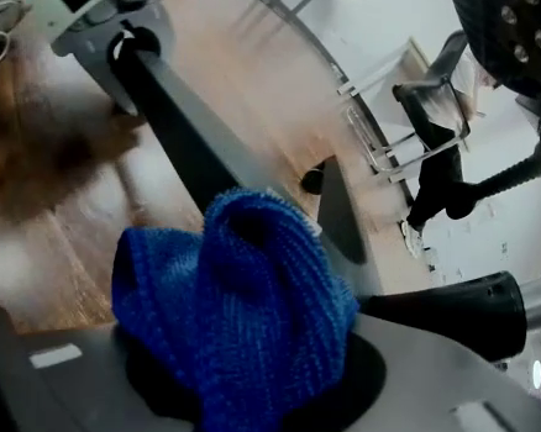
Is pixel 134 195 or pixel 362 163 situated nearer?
pixel 134 195

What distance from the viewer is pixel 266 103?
438 mm

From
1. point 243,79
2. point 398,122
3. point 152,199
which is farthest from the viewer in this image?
point 398,122

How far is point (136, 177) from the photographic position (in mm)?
183

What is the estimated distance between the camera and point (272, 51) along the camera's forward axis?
26.26 inches

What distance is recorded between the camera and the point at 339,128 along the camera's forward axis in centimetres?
88.1

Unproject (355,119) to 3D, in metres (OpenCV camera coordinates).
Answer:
(0.684, -0.765, 1.309)

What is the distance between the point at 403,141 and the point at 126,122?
5.846 feet

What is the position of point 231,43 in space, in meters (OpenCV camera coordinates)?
(-0.118, -0.546, 0.446)

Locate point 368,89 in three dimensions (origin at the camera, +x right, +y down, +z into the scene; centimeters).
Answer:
(122.7, -153.2, 185.7)

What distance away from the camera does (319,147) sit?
0.577 meters

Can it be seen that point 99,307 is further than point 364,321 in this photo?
Yes

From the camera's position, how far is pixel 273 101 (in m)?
0.470

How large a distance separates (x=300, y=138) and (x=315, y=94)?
1.758 feet

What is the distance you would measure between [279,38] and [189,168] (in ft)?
4.223

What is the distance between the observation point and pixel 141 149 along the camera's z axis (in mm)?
194

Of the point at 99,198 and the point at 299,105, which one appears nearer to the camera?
the point at 99,198

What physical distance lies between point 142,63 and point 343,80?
8.473ft

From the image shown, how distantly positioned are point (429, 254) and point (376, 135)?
6.809 ft

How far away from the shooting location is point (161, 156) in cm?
21.1

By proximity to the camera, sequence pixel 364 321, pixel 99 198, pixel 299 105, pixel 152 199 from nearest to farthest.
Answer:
pixel 364 321 → pixel 99 198 → pixel 152 199 → pixel 299 105

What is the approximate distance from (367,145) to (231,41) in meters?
1.276

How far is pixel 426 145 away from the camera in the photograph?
917mm
